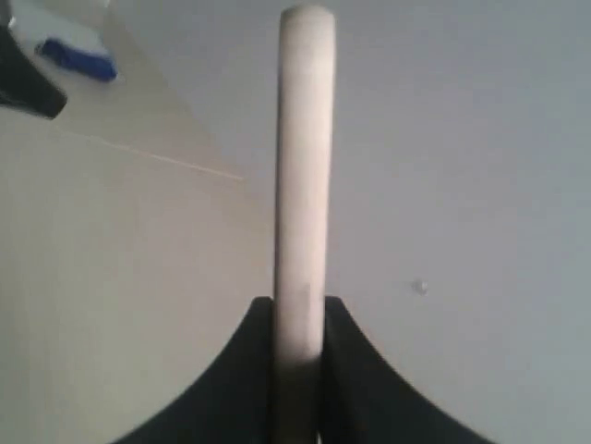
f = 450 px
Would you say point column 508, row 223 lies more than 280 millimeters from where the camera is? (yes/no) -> yes
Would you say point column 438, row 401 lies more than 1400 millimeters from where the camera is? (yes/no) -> no
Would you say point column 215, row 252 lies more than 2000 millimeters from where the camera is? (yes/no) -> no
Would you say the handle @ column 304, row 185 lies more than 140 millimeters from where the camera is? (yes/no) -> no
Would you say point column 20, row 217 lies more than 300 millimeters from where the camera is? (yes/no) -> yes
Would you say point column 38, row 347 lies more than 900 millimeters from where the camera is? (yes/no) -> no
